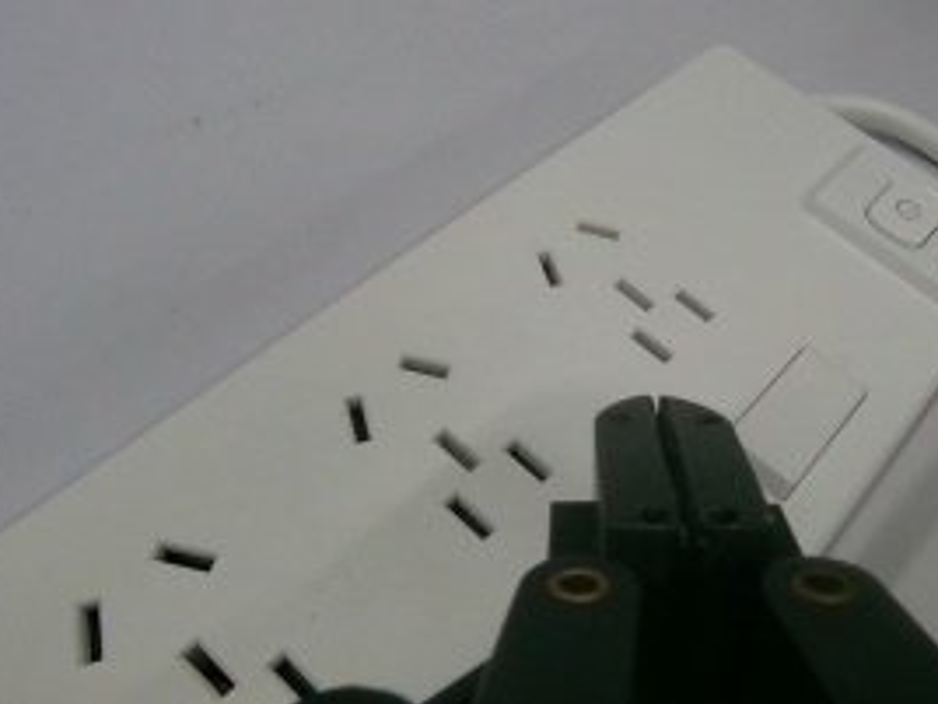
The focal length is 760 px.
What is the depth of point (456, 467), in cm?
11.4
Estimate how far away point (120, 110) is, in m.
0.17
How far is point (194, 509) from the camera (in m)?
0.10
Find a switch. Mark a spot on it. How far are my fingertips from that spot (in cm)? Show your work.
Where the fingertips would meet: at (642, 471), depth ≈ 11.4 cm
Switch: at (904, 215), depth ≈ 15.4 cm
Ahead = object depth − fingertip depth = 15.4 − 11.4 = 4.0 cm
Right of the fingertips ≈ 5.7 cm
Down from the fingertips ≈ -4.9 cm
Distance = √(ahead² + right² + down²) = √(4.0² + 5.7² + (-4.9)²) = 8.5 cm
